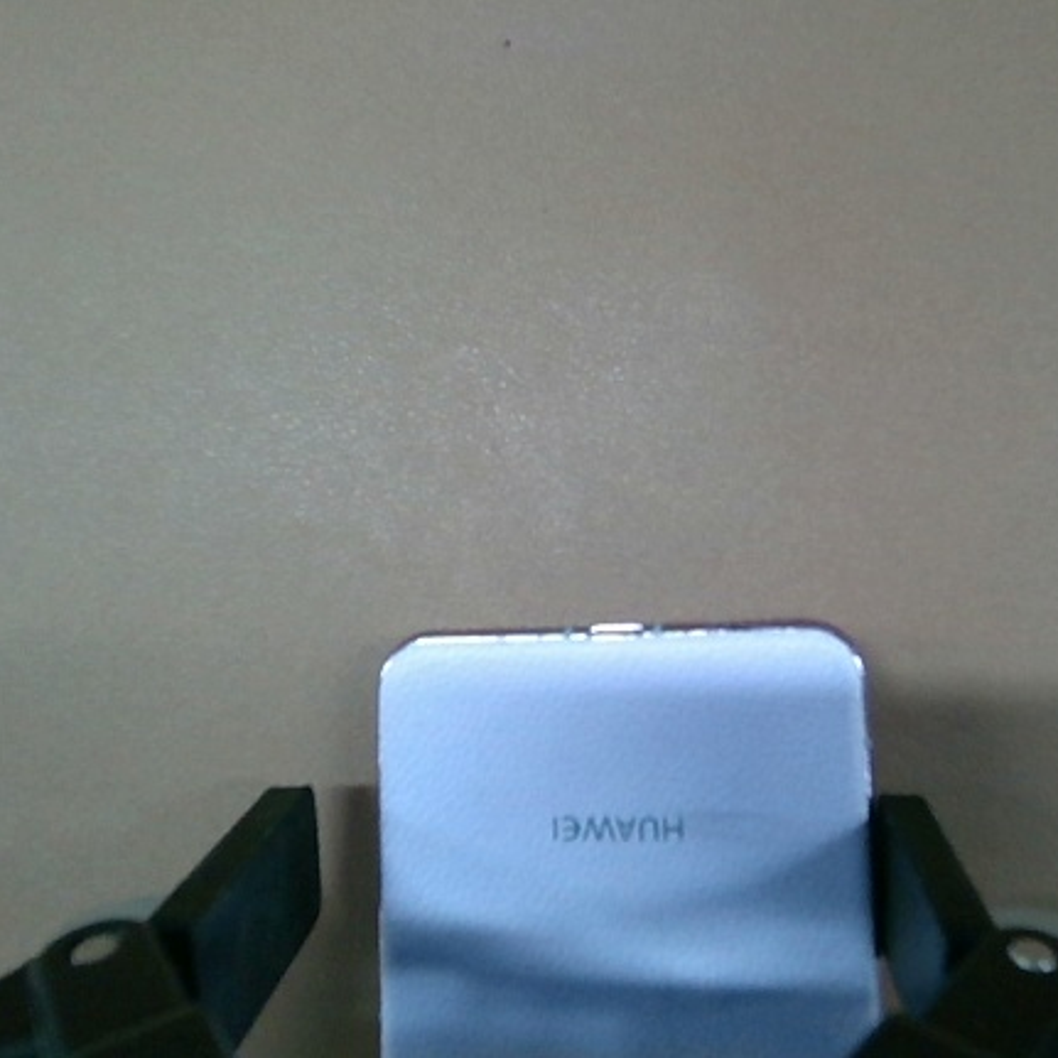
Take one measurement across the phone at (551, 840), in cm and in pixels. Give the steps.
Real size ≈ 7.4 cm
Edge pixels: (381, 840), (867, 840)
Size in the image = 867 − 381 = 486 px
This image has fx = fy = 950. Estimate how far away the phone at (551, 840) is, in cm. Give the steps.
Depth = focal length × real size ÷ size in the image = 950 × 7.4 ÷ 486 = 14.5 cm
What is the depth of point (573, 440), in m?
0.167
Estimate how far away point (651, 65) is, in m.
0.175
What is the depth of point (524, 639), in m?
0.149
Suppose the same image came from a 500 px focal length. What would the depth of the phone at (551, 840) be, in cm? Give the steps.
Depth = focal length × real size ÷ size in the image = 500 × 7.4 ÷ 486 = 7.6 cm
